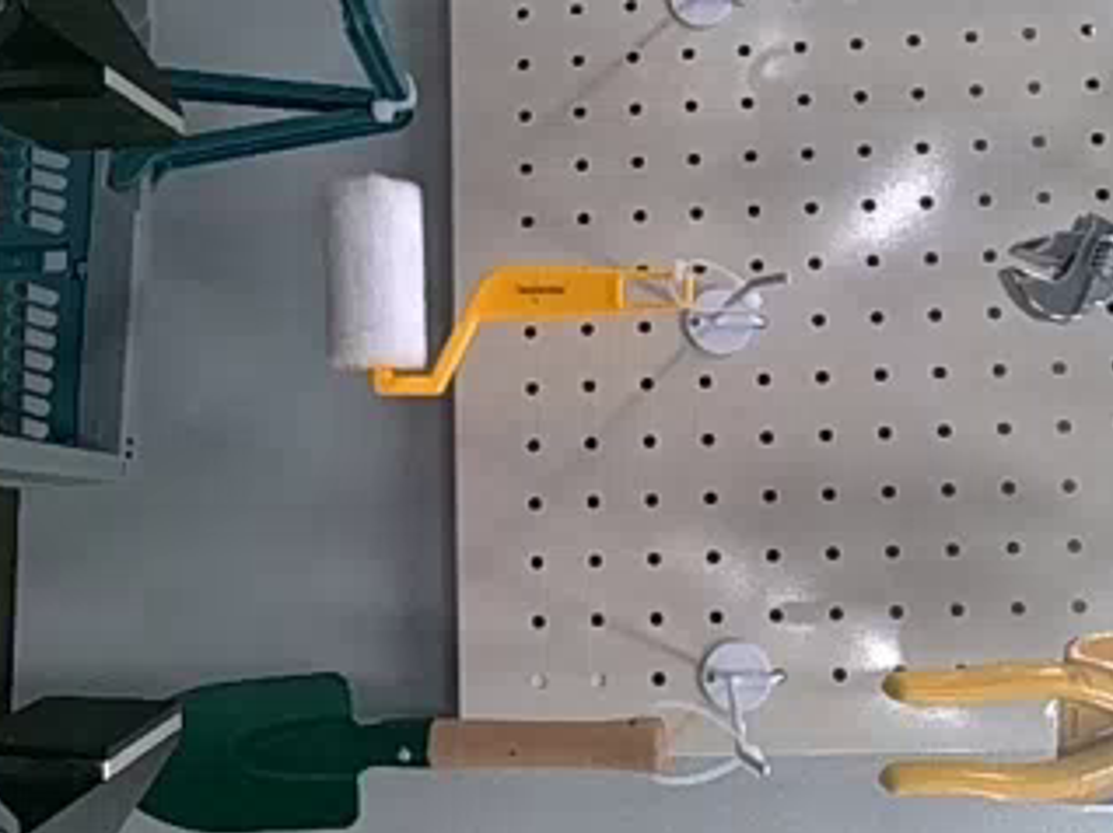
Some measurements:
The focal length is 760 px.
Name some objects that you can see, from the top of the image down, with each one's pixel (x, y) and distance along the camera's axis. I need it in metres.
- yellow paint roller: [376, 292], 0.306 m
- white round hook: [712, 323], 0.378 m
- white round hook: [736, 673], 0.363 m

